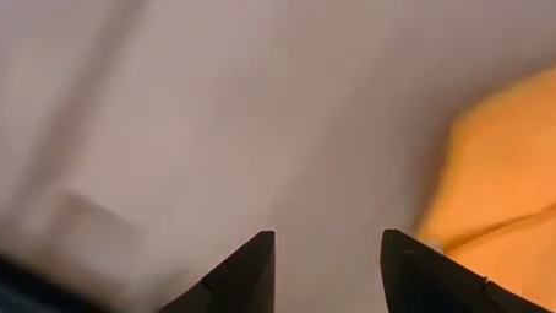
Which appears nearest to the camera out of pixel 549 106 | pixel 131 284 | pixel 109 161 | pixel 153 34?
pixel 549 106

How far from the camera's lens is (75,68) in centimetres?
18.6

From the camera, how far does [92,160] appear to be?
0.656 ft

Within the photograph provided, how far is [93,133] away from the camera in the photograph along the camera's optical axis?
0.195 m

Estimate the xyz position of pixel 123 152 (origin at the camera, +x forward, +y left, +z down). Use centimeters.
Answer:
(19.7, 7.6, -0.2)

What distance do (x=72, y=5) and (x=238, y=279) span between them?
0.519 feet

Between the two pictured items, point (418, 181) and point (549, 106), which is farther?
point (418, 181)

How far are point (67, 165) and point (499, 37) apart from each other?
209mm

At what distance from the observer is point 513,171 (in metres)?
0.158

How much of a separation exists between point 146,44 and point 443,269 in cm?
15.5

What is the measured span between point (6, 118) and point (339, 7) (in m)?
0.166

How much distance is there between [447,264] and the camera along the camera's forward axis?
8.0cm

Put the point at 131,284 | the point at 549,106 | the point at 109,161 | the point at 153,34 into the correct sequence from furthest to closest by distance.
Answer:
the point at 131,284, the point at 109,161, the point at 153,34, the point at 549,106

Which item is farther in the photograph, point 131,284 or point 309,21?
point 131,284

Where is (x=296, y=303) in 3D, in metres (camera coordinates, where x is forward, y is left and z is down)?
(0.218, -0.011, 0.083)

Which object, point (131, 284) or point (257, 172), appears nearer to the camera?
point (257, 172)

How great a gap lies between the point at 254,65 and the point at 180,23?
0.118 feet

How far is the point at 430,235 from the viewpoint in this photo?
0.191m

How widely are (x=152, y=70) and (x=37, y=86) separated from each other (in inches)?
2.23

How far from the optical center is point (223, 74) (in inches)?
7.15

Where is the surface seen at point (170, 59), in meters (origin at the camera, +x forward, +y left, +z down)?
(0.182, 0.048, -0.043)

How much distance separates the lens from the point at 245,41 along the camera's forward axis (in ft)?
0.580

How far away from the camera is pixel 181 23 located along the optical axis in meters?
0.177
